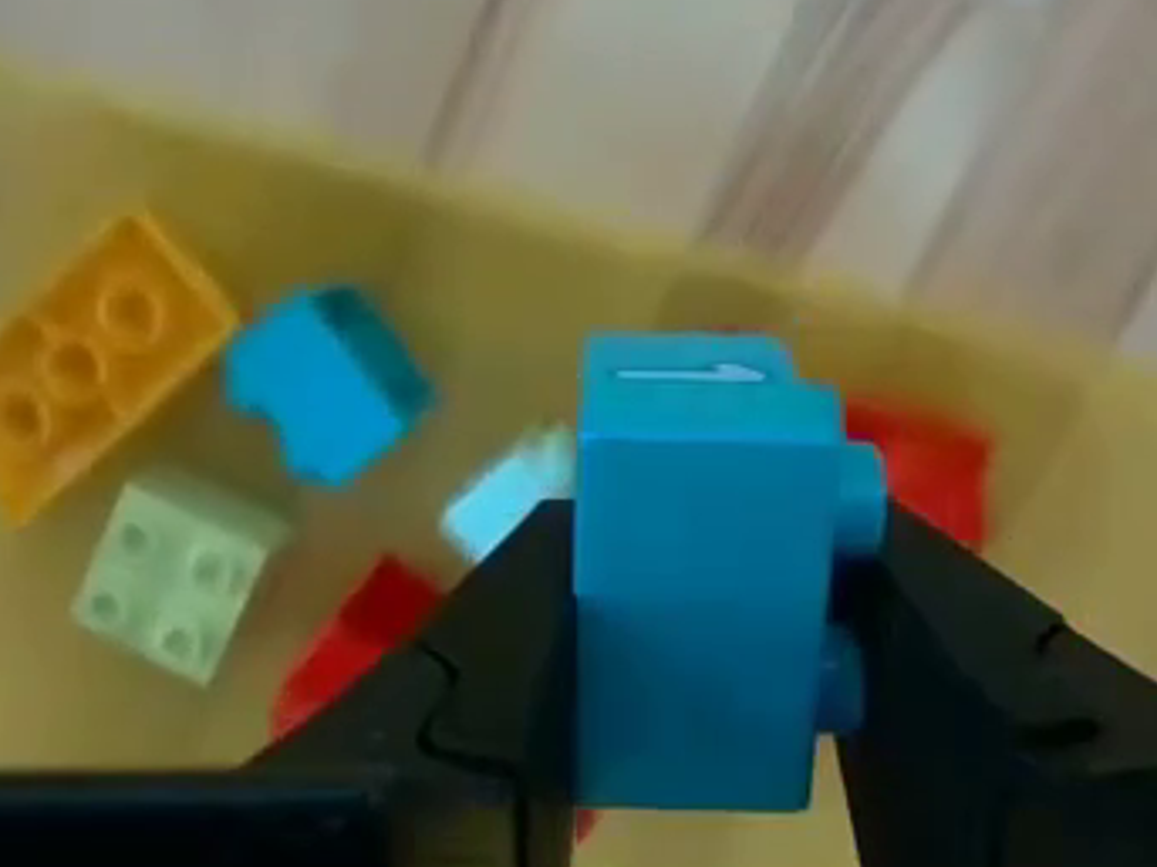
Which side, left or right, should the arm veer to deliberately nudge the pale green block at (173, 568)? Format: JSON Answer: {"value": "left"}
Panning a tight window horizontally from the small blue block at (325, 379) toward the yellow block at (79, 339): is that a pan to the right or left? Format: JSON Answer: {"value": "left"}
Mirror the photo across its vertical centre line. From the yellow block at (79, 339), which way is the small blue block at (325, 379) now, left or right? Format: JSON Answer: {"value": "left"}
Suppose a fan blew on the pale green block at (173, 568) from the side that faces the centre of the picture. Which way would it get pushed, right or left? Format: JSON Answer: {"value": "left"}
